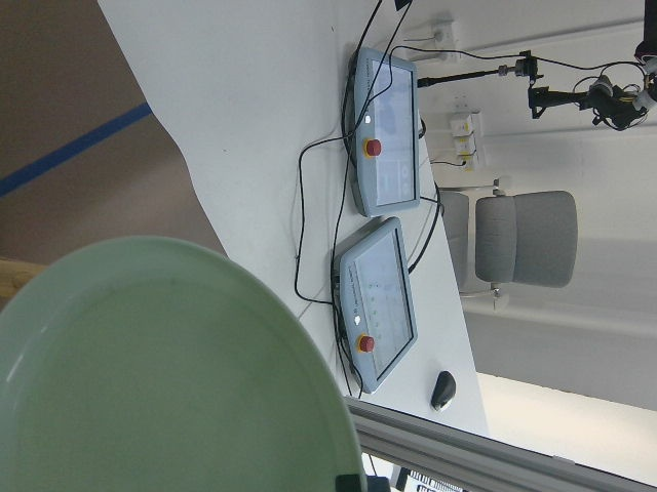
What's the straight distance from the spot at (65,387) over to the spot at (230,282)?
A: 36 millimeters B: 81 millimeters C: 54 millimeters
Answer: B
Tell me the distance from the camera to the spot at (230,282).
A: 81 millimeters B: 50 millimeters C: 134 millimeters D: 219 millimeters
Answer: D
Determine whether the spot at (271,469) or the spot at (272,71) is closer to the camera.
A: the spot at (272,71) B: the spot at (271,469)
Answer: B
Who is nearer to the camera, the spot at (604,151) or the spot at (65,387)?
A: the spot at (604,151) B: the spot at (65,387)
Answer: B
